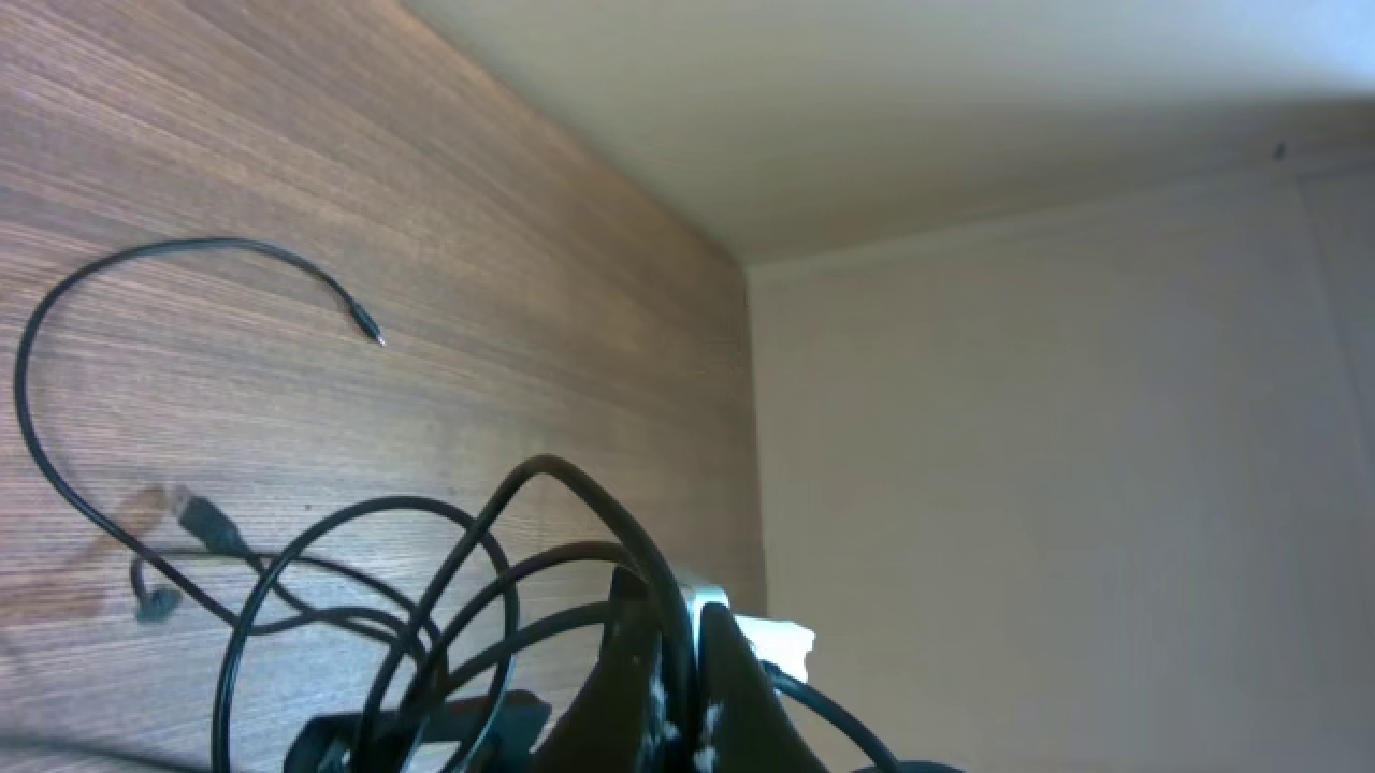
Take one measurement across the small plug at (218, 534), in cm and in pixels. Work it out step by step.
True size ≈ 4.4 cm
Opposite edges: (175, 494), (244, 557)
Apparent size = √((244 − 175)² + (557 − 494)²) = 93 px
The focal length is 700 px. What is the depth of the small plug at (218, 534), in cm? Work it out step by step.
Depth = focal length × true size ÷ apparent size = 700 × 4.4 ÷ 93 = 33.1 cm
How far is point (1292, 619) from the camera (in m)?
0.666
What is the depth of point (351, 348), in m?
0.409
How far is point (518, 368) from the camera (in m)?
0.541
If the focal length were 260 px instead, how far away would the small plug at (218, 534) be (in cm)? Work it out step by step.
Depth = focal length × true size ÷ apparent size = 260 × 4.4 ÷ 93 = 12.3 cm
